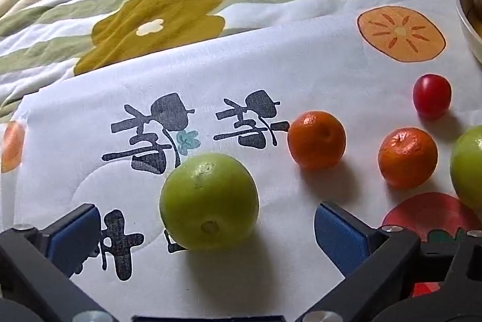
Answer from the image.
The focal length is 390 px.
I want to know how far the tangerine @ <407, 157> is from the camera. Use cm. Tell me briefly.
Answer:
The tangerine @ <407, 157> sits about 20.6 cm away.
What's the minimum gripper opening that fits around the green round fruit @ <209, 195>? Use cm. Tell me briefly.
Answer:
roughly 5.2 cm
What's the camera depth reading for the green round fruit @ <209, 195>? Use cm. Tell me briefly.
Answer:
Roughly 19.0 cm from the viewpoint.
